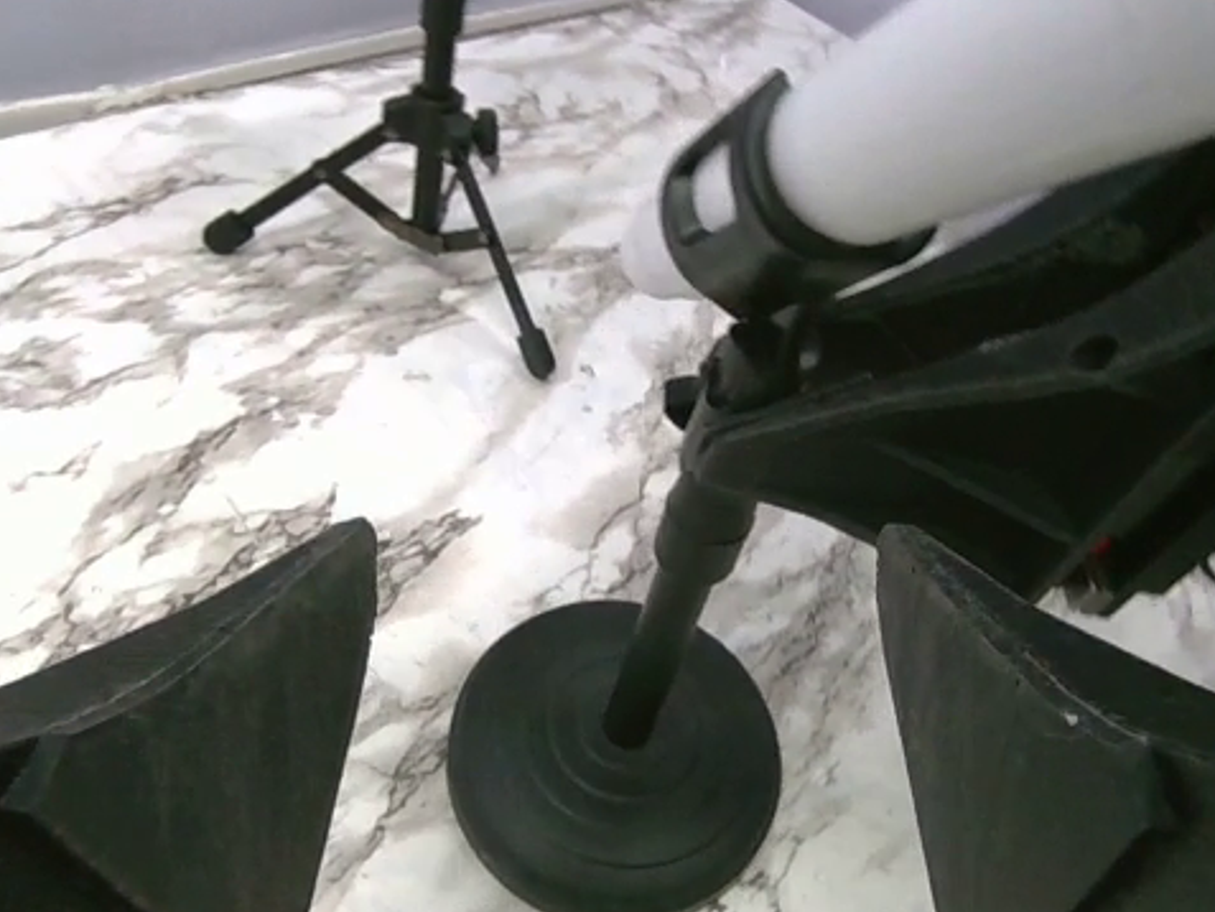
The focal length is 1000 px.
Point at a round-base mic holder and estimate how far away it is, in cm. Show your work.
Position in the image: (607, 836)
Edges: (456, 704), (767, 831)
Size in pixels = √((767 − 456)² + (831 − 704)²) = 336 px
True size ≈ 11.0 cm
Depth = focal length × true size / size in pixels = 1000 × 11.0 / 336 = 32.7 cm
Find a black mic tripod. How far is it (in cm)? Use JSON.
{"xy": [426, 118], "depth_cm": 43.6}
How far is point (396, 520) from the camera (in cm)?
38.7
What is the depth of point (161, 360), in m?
0.418
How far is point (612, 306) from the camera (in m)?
0.508
